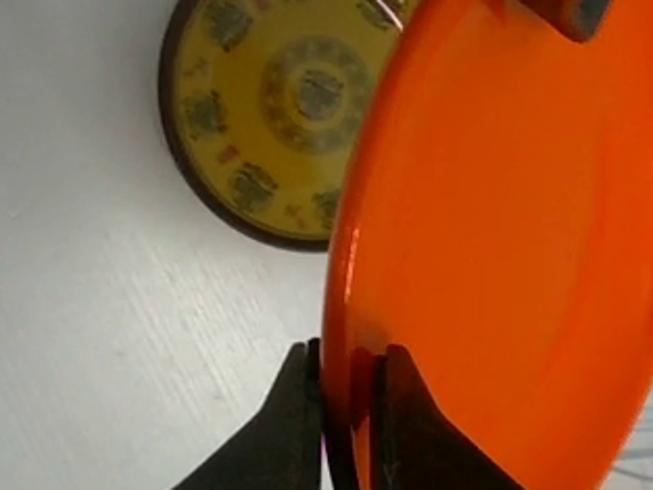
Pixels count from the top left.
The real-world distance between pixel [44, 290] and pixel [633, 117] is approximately 10.4 inches.
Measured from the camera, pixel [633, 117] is 8.1 inches away.
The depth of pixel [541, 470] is 8.4 inches.
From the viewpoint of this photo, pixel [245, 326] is 15.7 inches away.
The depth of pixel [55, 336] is 14.6 inches.
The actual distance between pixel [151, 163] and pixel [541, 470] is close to 9.0 inches.
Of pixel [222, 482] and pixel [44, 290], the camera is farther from pixel [44, 290].
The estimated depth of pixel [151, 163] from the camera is 14.6 inches.
